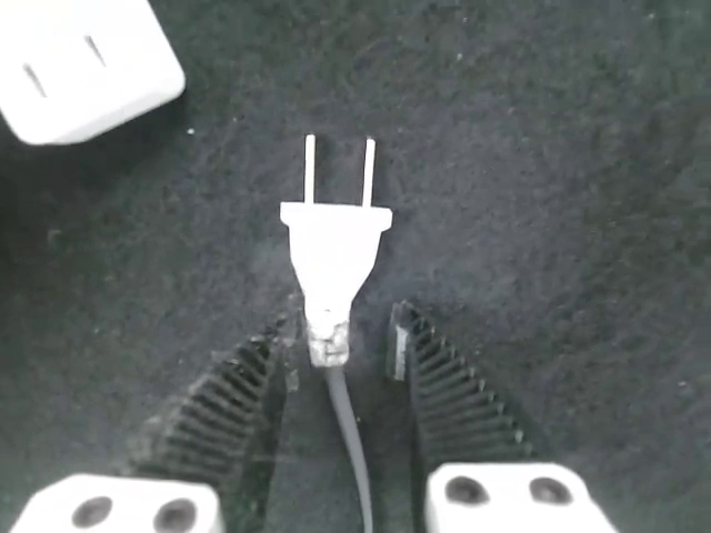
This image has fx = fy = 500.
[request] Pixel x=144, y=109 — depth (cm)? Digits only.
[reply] 10
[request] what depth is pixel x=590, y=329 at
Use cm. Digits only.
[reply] 13
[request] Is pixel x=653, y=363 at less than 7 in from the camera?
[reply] yep
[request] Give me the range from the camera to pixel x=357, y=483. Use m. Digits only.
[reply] 0.14
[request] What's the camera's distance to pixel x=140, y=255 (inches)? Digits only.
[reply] 5
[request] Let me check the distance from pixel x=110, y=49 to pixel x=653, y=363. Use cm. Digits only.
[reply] 14
